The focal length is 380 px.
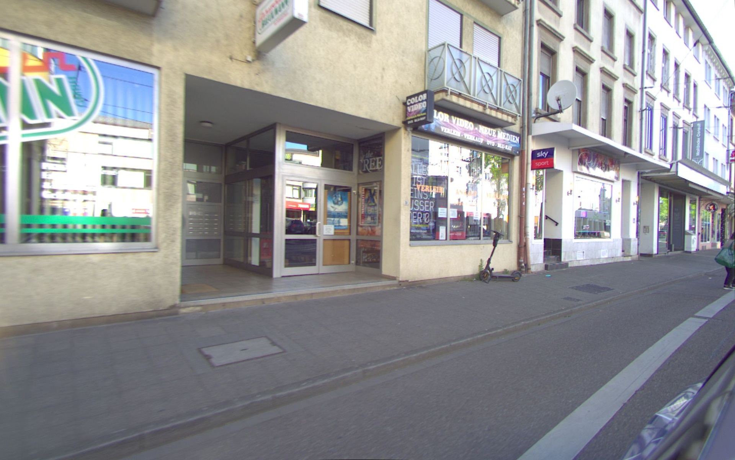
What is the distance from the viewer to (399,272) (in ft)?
25.6

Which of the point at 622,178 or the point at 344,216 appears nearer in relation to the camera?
the point at 344,216

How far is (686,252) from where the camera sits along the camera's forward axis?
69.9ft

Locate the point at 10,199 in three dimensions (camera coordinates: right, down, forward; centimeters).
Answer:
(-385, -27, 416)

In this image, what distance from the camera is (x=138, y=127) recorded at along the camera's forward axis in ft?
17.0

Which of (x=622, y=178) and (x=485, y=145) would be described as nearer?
(x=485, y=145)

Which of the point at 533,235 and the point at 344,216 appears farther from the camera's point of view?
the point at 533,235

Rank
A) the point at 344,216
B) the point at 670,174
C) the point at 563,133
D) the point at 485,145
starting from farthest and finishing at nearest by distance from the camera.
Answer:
the point at 670,174 → the point at 563,133 → the point at 485,145 → the point at 344,216

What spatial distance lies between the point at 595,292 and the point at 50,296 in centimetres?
1002

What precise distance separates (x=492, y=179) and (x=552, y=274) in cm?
320

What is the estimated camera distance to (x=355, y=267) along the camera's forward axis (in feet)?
29.3

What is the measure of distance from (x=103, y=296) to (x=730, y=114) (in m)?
42.9

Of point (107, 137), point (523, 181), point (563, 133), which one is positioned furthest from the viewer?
point (563, 133)

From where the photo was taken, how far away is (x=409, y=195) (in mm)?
8548

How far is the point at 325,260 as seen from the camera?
8.50 m

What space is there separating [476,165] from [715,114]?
93.0 ft

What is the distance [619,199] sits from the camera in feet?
50.7

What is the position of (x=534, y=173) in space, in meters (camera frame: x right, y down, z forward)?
(5.06, -1.47, 11.15)

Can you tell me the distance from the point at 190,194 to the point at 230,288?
4117 millimetres

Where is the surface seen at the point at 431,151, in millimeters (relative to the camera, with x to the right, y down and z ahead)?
(1838, -1913, 10196)

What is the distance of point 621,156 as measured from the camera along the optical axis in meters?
15.3

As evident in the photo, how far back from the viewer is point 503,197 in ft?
35.1

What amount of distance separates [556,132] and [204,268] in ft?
35.8
